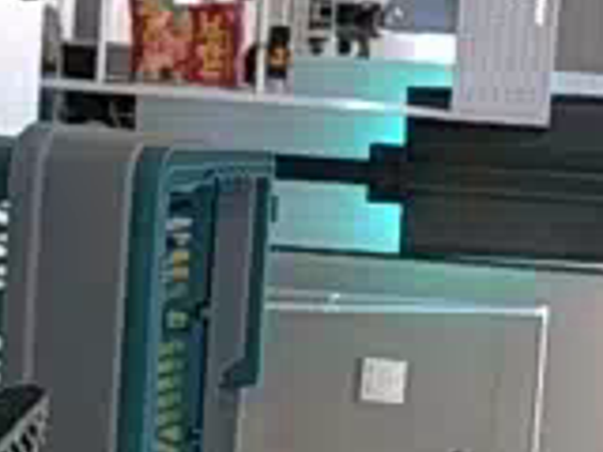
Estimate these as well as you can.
Input: What is the distance between the camera and the spot at pixel (341, 352)?
a: 2.38 meters
b: 4.79 meters
Output: a
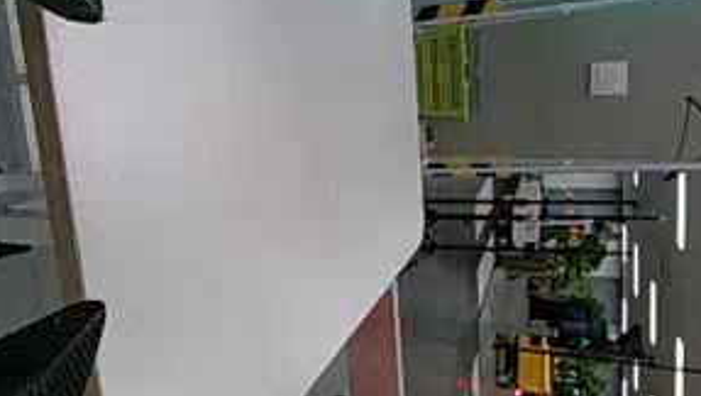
Input: What is the distance between the camera and the spot at pixel (213, 338)?
a: 0.19 meters
b: 0.79 meters
c: 0.31 meters
d: 0.49 meters
Output: c
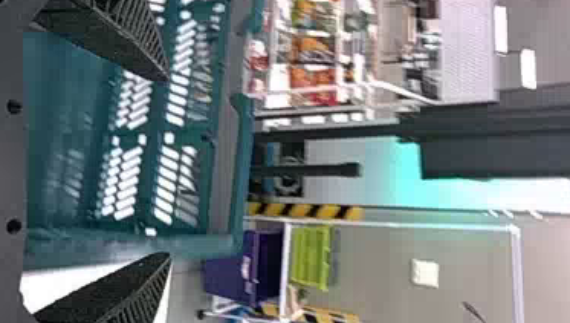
Input: What is the distance between the camera and the spot at pixel (479, 66)?
a: 0.62 meters
b: 2.46 meters
c: 0.31 meters
d: 1.23 meters
Output: d
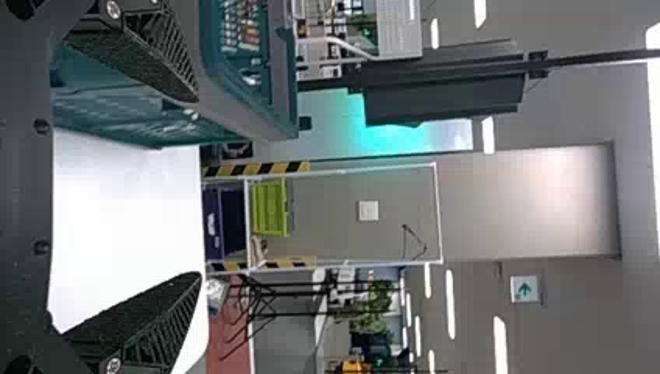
Input: What is the distance between the camera and the spot at pixel (480, 16)?
a: 4.26 meters
b: 8.98 meters
Output: a
